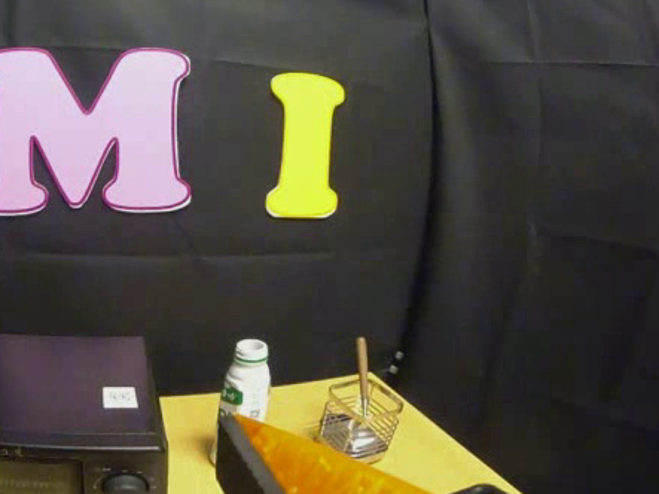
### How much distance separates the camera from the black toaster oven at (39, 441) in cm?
28.7

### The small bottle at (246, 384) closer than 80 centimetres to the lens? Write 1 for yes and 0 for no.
1

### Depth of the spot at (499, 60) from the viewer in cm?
102.0

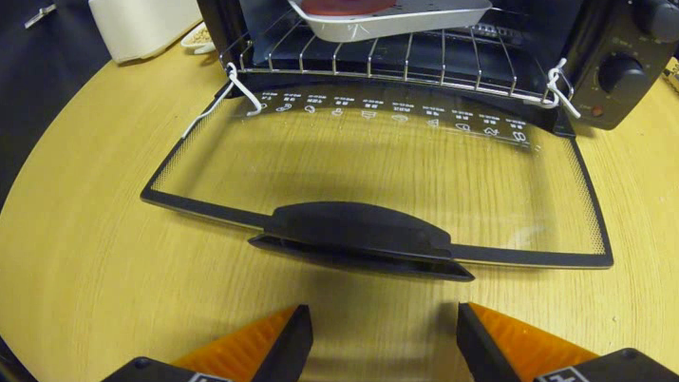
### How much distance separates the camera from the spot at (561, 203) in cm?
17.3

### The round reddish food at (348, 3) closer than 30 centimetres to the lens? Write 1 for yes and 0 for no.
1

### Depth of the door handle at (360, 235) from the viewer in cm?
13.7

